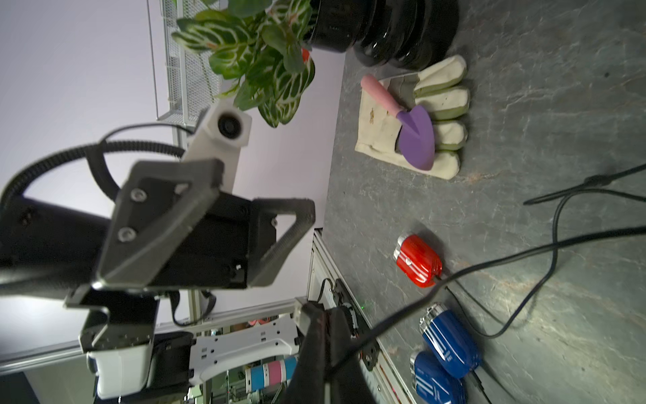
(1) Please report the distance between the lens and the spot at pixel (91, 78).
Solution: Somewhere near 46.1 cm.
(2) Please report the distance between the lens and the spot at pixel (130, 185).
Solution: Somewhere near 12.4 cm.
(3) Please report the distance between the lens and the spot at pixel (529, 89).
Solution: Somewhere near 21.6 cm.
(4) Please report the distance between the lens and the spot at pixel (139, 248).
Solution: Somewhere near 11.4 cm.
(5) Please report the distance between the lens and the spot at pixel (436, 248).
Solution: Somewhere near 31.7 cm.
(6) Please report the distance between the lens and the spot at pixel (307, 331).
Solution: Somewhere near 7.9 cm.
